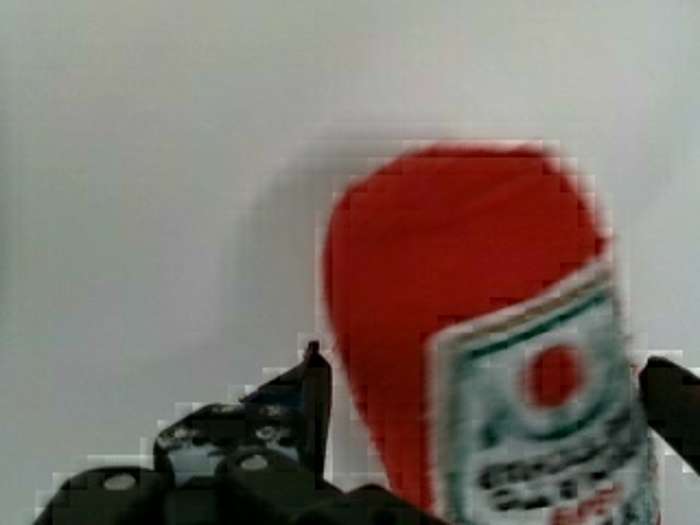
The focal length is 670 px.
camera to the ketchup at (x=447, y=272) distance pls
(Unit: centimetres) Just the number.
15.7
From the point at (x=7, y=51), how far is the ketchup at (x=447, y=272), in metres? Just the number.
0.136
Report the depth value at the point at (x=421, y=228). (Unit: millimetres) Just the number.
160
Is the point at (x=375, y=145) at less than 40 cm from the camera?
Yes.
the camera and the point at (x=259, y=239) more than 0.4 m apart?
No.
